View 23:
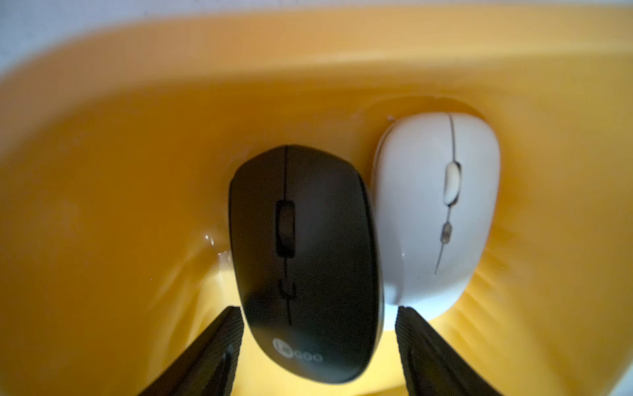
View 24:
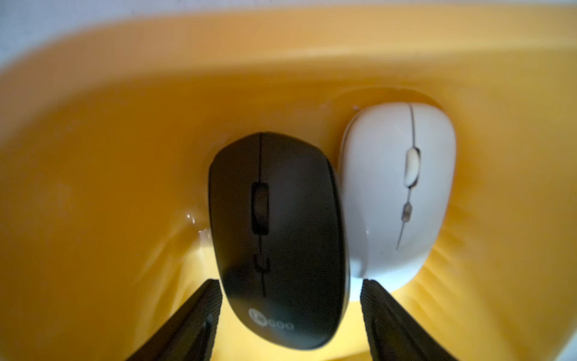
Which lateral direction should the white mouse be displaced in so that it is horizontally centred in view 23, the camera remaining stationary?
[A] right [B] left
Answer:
B
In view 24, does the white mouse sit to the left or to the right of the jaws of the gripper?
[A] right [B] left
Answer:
A
